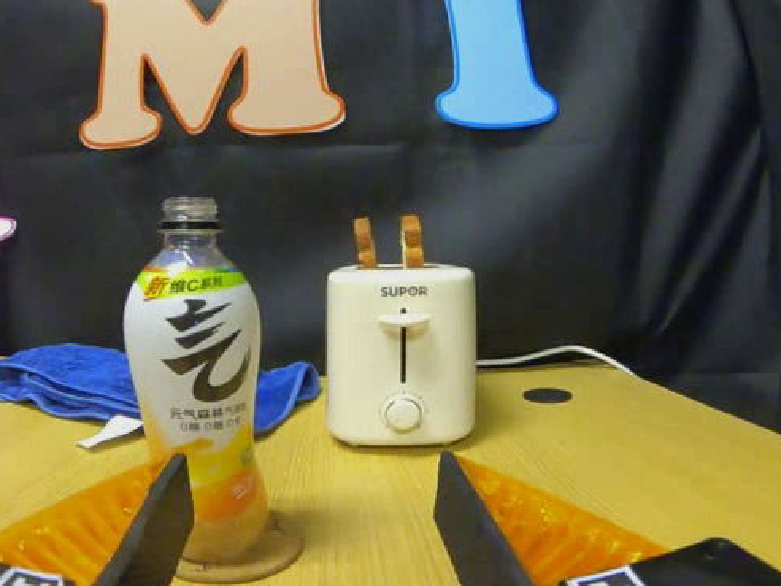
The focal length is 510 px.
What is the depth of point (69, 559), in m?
0.079
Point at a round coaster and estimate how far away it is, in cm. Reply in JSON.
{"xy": [277, 548], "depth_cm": 25.5}
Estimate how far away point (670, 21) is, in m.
0.615
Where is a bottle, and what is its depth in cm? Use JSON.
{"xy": [191, 307], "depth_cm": 22.0}
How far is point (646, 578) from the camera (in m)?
0.060
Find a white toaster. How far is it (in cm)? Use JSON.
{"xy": [403, 310], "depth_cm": 42.2}
